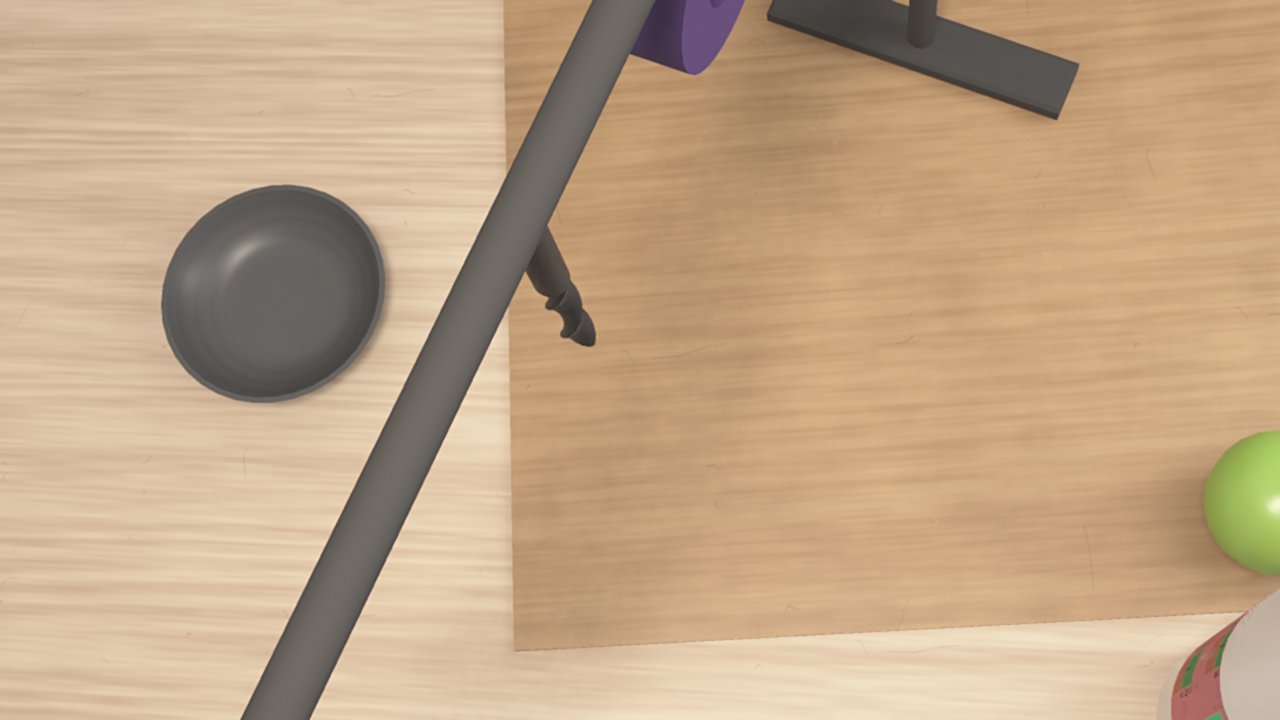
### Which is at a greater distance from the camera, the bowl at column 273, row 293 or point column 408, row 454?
The bowl at column 273, row 293 is further.

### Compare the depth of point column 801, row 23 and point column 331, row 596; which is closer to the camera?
Point column 331, row 596, by the look of it.

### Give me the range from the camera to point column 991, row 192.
Around 0.889m.

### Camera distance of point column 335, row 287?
Somewhere near 0.915m.

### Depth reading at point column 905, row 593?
Around 0.836m.

